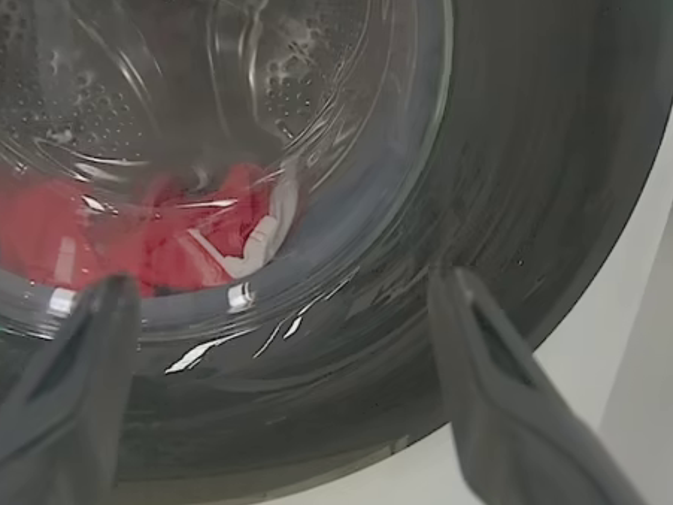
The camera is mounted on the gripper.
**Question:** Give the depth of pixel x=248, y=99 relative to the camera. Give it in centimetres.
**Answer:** Around 41.4 centimetres.

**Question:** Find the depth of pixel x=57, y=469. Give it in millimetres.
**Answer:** Around 75 millimetres.

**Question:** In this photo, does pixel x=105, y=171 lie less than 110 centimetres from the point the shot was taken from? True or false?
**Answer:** True.

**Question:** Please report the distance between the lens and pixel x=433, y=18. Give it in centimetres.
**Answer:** Around 34.7 centimetres.

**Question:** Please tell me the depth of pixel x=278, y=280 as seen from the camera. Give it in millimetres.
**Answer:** Around 415 millimetres.

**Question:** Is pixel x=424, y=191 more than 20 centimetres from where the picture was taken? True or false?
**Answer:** True.

